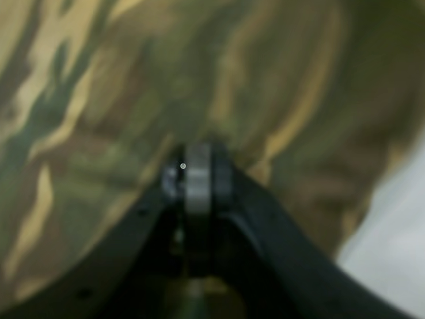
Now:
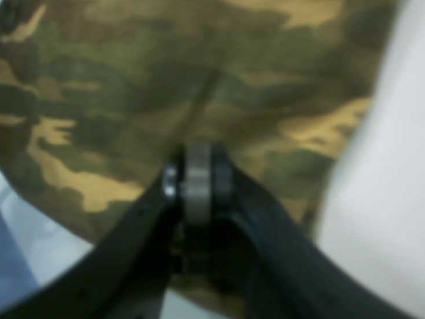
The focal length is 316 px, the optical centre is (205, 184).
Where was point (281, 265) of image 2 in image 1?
on the gripper
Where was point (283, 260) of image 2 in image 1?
on the gripper
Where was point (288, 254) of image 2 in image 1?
on the gripper
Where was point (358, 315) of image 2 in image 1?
on the gripper
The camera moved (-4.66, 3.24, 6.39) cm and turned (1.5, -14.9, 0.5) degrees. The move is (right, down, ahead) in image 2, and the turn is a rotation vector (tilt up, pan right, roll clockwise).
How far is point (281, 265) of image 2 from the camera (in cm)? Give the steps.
In image 1: it moves with the camera, so can't triangulate
Estimated depth ≈ 6.5 cm
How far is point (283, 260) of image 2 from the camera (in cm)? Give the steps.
In image 1: it moves with the camera, so can't triangulate
Estimated depth ≈ 6.7 cm
